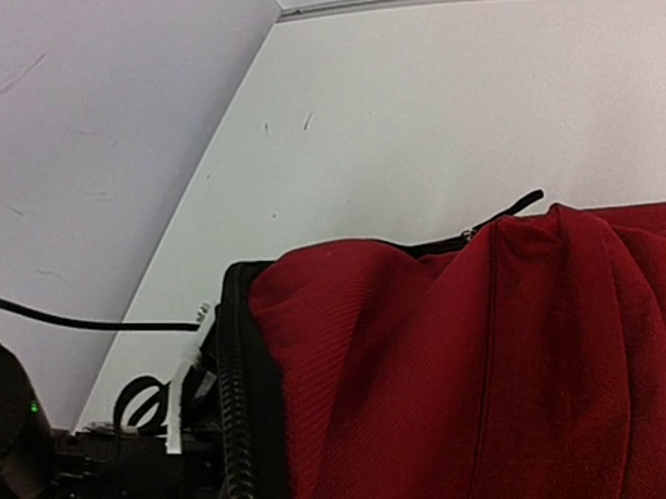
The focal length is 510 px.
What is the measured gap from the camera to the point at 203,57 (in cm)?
66.2

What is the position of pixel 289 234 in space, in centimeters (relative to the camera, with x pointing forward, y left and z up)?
(53.0, 4.5, 1.5)

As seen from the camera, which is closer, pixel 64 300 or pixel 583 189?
pixel 583 189

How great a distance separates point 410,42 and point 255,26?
0.282 m

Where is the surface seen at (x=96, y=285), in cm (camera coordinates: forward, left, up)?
(58.7, 29.2, -4.6)

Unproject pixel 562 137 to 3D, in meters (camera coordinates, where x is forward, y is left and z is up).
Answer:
(0.423, -0.207, 0.097)

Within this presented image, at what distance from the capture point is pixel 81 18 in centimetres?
50.5

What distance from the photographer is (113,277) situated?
23.94 inches

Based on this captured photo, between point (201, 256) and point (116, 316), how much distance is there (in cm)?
15.3

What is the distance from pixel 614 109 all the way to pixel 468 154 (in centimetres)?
14.6

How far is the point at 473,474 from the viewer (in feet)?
0.803

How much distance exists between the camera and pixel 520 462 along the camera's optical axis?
24.5 centimetres

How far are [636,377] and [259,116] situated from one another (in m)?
0.536

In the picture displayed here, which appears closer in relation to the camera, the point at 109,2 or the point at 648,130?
the point at 648,130

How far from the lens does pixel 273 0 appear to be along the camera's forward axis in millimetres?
748

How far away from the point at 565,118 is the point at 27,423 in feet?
1.510

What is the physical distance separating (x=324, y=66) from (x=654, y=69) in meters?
0.395

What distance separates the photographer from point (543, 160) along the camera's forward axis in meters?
0.424

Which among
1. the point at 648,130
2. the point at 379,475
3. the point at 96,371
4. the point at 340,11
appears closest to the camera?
the point at 379,475

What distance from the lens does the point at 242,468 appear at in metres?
0.085

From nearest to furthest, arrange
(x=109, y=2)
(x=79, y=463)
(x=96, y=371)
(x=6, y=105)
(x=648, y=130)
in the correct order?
(x=79, y=463)
(x=648, y=130)
(x=6, y=105)
(x=109, y=2)
(x=96, y=371)

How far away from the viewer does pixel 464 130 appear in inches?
18.84

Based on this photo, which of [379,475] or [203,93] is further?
[203,93]
